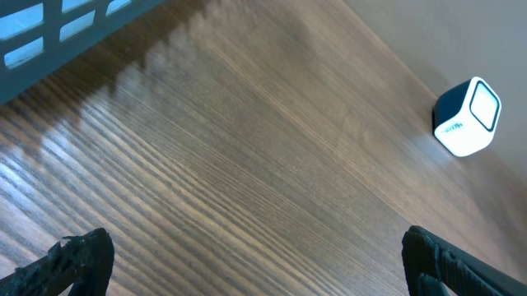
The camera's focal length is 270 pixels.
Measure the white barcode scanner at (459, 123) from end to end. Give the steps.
True span ≈ 13.8 cm
Opposite edges: (440, 140), (496, 94)
Span in pixels = √((496 − 440)² + (140 − 94)²) = 72 px
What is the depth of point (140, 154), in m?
0.20
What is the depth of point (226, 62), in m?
0.28
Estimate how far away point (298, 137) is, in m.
0.29
